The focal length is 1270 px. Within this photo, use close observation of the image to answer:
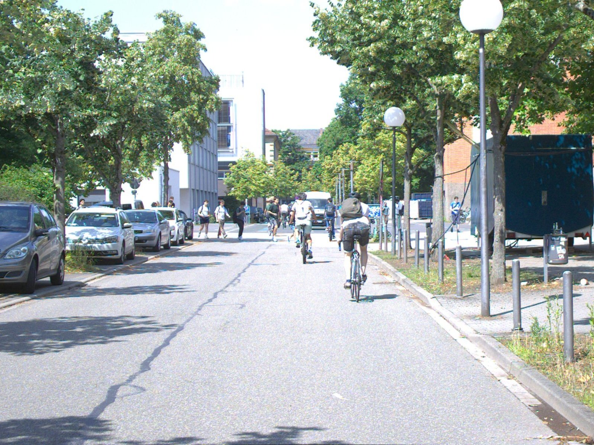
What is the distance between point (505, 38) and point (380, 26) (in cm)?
1035

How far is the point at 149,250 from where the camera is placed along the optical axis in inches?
1549

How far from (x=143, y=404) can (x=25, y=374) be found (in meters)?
2.30

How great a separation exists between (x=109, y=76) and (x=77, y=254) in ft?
16.0

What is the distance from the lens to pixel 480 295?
19.2 meters

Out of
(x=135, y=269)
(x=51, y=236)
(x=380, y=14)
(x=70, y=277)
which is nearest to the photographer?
(x=51, y=236)

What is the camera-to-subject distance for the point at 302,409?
372 inches

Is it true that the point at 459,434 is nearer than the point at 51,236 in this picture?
Yes

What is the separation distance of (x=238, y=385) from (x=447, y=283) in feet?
37.1

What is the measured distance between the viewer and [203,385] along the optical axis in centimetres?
1068

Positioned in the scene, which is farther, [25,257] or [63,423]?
[25,257]

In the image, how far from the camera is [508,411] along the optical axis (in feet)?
30.6

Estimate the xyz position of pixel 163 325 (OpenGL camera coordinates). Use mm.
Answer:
(-1667, -1285, -15932)

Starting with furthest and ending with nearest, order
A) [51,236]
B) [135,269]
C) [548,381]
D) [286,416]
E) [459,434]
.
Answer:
[135,269], [51,236], [548,381], [286,416], [459,434]

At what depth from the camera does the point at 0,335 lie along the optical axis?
1522 centimetres

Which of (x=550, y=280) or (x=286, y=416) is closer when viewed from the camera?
(x=286, y=416)

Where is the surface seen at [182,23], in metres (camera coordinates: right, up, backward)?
(-4.75, 8.22, -52.77)

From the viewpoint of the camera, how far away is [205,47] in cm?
5176

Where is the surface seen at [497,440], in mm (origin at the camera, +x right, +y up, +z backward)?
(1305, -1409, -8265)

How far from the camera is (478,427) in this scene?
8809 millimetres

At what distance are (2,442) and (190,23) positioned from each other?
45.9 metres

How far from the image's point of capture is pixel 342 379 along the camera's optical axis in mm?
11013

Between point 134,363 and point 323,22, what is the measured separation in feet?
60.0
